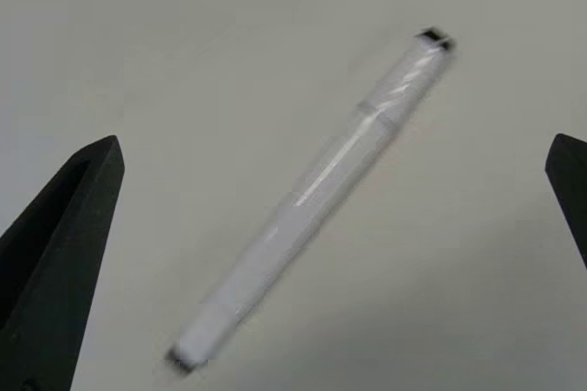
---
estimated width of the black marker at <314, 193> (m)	0.018
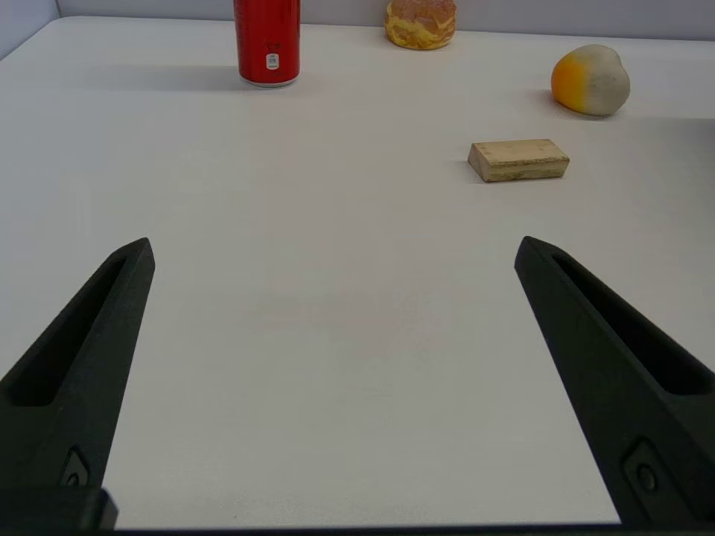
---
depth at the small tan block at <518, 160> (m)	0.331
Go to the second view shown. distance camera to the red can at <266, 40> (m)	0.410
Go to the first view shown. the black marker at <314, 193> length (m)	0.165
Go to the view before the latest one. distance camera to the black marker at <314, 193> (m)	0.216
